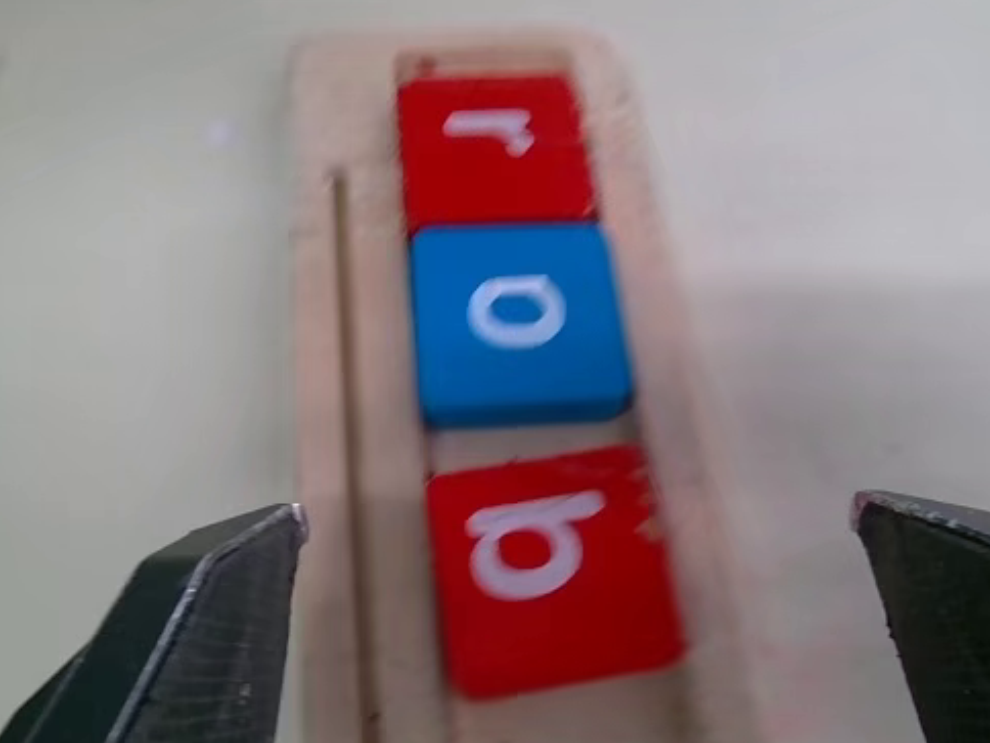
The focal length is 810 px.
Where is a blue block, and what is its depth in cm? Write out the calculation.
Pixel: (514, 306)
Edges: (416, 329), (618, 318)
Size in the image = √((618 - 416)² + (329 - 318)²) = 202 px
True size ≈ 3.1 cm
Distance from the camera = focal length · true size / size in the image = 810 · 3.1 / 202 = 12.4 cm
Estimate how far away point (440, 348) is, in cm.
12.2
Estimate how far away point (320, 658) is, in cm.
11.0
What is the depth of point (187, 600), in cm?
6.9
